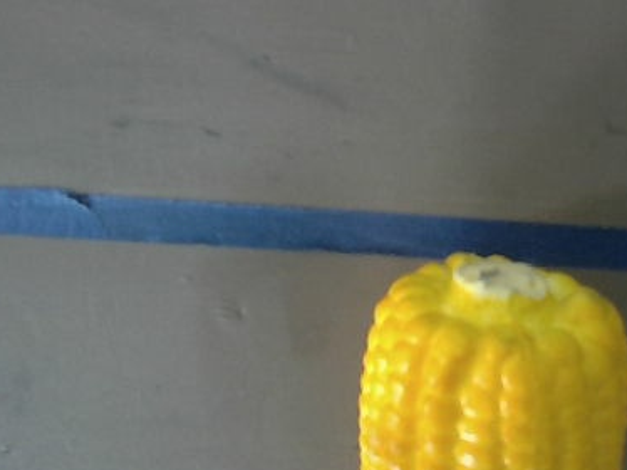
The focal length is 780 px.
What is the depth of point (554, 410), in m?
0.132
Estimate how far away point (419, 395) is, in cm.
13.6
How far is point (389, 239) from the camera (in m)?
0.168
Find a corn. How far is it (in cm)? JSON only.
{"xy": [495, 402], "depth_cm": 13.2}
